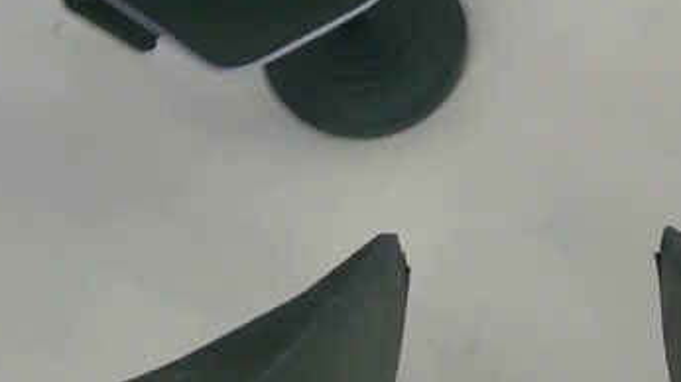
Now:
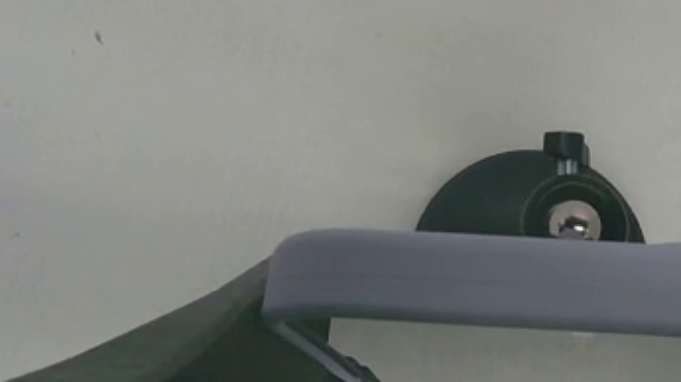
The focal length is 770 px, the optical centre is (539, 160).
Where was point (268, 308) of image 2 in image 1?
on the gripper
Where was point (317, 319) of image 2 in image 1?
on the gripper
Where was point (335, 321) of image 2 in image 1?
on the gripper
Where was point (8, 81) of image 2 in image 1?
out of view
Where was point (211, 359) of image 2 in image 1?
on the gripper
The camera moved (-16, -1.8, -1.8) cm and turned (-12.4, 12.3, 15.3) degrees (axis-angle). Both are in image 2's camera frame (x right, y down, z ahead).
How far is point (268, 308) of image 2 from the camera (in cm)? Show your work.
In image 1: it moves with the camera, so can't triangulate
Estimated depth ≈ 10.5 cm
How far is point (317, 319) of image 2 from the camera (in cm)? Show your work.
In image 1: it moves with the camera, so can't triangulate
Estimated depth ≈ 10.6 cm
